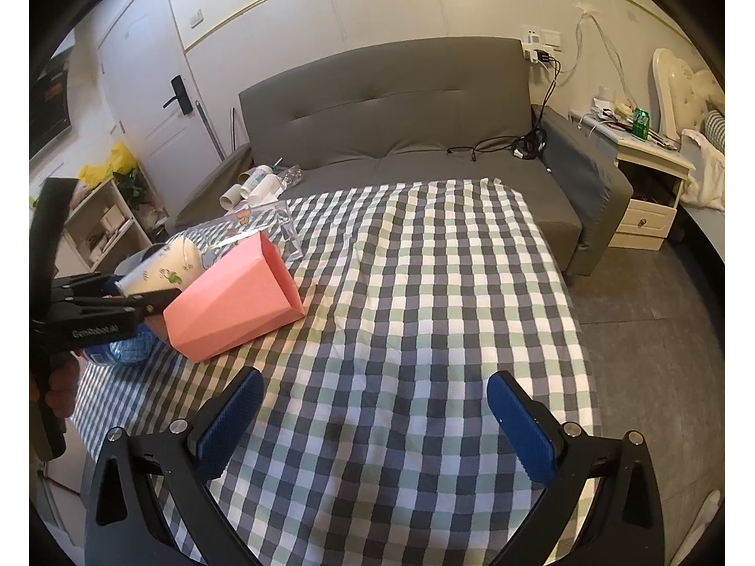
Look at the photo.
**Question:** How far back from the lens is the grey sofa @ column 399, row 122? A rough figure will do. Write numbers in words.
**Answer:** Eight hundred twenty-five millimetres.

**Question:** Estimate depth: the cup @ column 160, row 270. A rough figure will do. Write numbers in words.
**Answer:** One hundred sixty millimetres.

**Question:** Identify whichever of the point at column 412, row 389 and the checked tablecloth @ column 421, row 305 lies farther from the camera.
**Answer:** The checked tablecloth @ column 421, row 305.

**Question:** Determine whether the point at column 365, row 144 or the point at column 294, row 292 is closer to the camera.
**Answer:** The point at column 294, row 292.

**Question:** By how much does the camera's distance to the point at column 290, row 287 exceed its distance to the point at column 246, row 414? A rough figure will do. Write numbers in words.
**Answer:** Ninety-one millimetres.

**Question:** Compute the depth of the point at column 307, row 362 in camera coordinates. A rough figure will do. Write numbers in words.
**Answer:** One hundred sixty-two millimetres.

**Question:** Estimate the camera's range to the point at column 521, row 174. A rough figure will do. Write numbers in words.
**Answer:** Six hundred fifty-one millimetres.

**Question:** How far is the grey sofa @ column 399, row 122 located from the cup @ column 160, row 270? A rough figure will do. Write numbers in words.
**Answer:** Nine hundred twenty-six millimetres.

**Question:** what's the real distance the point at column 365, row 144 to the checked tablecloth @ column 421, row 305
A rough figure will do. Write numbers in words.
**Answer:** Nine hundred twenty-six millimetres.

